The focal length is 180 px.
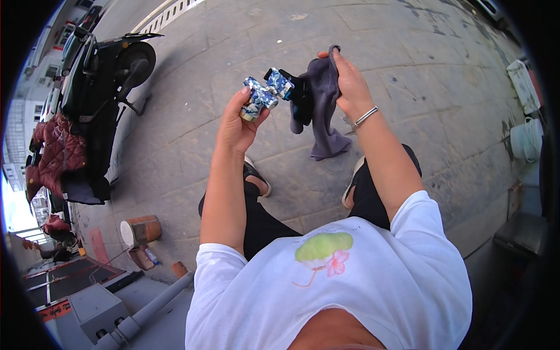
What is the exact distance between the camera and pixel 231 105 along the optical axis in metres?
0.269

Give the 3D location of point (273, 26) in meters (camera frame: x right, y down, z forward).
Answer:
(-0.029, -0.929, 0.834)

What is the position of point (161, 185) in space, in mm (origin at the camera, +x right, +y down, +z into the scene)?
(-742, 61, 967)

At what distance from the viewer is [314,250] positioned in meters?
0.290

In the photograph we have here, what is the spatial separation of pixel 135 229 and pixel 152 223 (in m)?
0.145

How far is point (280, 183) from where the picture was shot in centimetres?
80.7

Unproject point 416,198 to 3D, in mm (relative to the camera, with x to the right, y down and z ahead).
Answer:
(239, 40, 243)

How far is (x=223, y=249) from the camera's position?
30.4 centimetres

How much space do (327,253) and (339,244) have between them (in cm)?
2.5

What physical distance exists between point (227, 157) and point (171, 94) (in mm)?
1048

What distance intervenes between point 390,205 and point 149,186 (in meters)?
1.294

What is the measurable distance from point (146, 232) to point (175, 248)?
225mm

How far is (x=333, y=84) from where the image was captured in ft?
0.871

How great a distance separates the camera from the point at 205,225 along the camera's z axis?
313 millimetres

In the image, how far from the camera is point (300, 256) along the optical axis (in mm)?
282

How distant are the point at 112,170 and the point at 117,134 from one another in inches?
12.95

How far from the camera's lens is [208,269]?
25.1cm

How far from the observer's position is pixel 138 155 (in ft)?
3.350
